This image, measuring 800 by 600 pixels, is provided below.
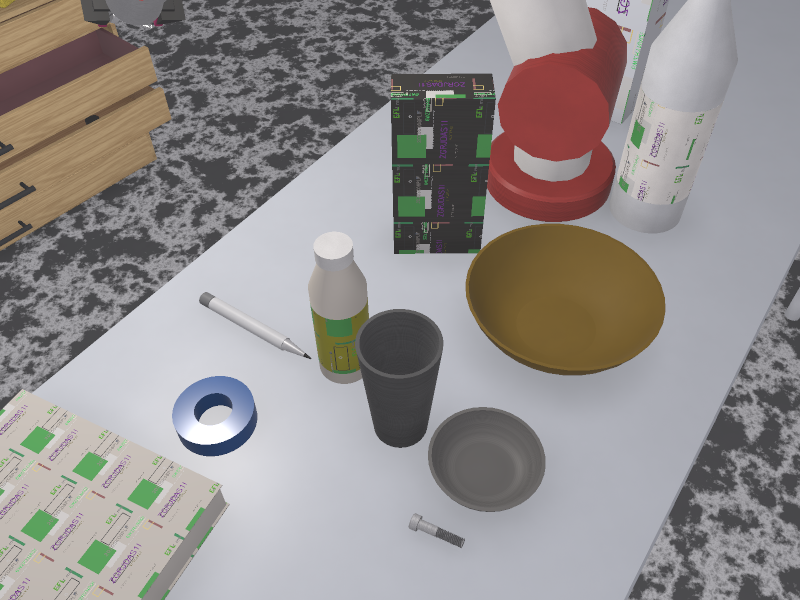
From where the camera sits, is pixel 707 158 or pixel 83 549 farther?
pixel 707 158

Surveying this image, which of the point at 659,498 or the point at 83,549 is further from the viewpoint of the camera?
the point at 659,498

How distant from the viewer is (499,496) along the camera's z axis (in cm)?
58.4

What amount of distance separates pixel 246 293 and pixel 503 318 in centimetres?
25.2

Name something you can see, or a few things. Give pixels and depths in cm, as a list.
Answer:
- box (440, 160): 67.9 cm
- bowl (486, 459): 60.7 cm

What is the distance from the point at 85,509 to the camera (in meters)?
0.55

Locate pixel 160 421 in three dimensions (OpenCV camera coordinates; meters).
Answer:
(-0.205, 0.104, 0.639)

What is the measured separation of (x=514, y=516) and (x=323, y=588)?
0.507 feet

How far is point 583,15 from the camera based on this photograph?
0.68 meters

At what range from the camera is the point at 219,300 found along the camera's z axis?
0.71 m

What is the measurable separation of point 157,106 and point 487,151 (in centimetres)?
113.5

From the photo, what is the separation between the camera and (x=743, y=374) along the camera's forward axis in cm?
140.8

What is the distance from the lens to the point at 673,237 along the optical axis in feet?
2.57

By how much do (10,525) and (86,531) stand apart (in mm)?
57

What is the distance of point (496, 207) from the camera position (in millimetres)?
816

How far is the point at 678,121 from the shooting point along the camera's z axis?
2.241ft

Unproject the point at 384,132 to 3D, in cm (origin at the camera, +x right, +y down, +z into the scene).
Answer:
(-1.9, -20.4, 90.8)

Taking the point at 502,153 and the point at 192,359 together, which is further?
the point at 502,153
